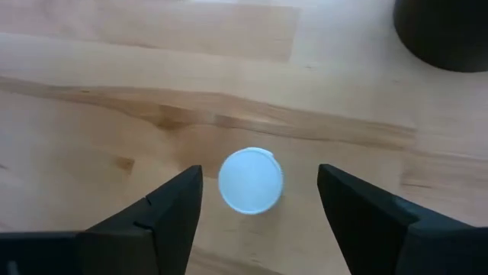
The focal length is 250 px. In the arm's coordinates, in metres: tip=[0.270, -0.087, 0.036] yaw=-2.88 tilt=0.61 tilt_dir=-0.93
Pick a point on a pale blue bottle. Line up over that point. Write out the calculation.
Pale blue bottle: pixel (251, 181)
Spot straight below the gripper: (266, 177)
Error right in the image ≈ -0.004 m
Error up in the image ≈ -0.001 m
Image right, in the arm's axes = (cos(yaw), sin(yaw)) = (cos(-2.88), sin(-2.88)) = (-0.966, -0.259)
Image up, in the arm's axes = (-sin(yaw), cos(yaw)) = (0.259, -0.966)
Move = error right · image right + error up · image up = -0.004 · (-0.966, -0.259) + (-0.001) · (0.259, -0.966) = (0.004, 0.002) m
Target = tip + move = (0.270, -0.087) + (0.004, 0.002) = (0.274, -0.085) m
Distance to move = √(0.004² + 0.002²) = 0.004 m
Lined up before moving (within 0.02 m)? 0.004 < 0.02, so yes
